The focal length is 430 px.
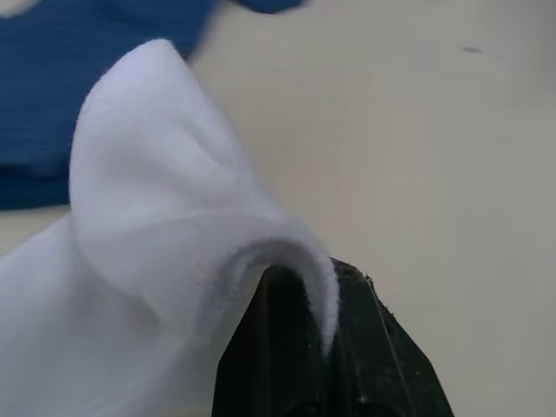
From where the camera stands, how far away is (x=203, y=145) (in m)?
0.107

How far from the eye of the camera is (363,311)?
0.067 m

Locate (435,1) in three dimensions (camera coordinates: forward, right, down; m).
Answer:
(0.269, 0.097, -0.128)

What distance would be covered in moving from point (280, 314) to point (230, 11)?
8.52 inches

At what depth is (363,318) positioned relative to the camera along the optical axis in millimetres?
66

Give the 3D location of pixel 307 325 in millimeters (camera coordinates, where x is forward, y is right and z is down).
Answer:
(64, 4, 18)

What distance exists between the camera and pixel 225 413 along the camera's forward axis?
5.7 cm

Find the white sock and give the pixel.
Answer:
[153, 228]

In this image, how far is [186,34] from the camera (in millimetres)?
215

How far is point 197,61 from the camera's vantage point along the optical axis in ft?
0.720

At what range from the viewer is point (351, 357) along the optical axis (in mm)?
61

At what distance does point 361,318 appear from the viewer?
0.217ft
